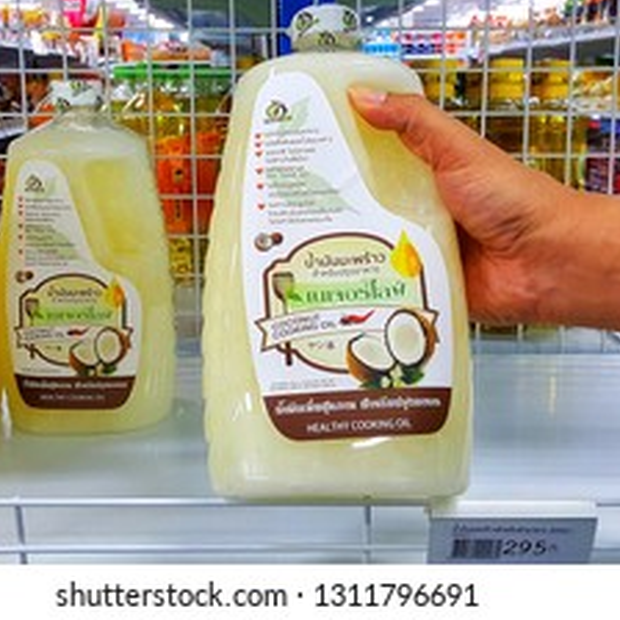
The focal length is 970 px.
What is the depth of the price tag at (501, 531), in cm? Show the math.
Opposite edges: (428, 531), (596, 531)
Real size ≈ 10.2 cm
Size in the image = 596 − 428 = 168 px
Distance = focal length × real size / size in the image = 970 × 10.2 / 168 = 58.9 cm
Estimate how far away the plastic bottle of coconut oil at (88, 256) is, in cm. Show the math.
Opposite edges: (81, 79), (92, 433)
Real size ≈ 32.3 cm
Size in the image = √((92 − 81)² + (433 − 79)²) = 354 px
Distance = focal length × real size / size in the image = 970 × 32.3 / 354 = 88.5 cm
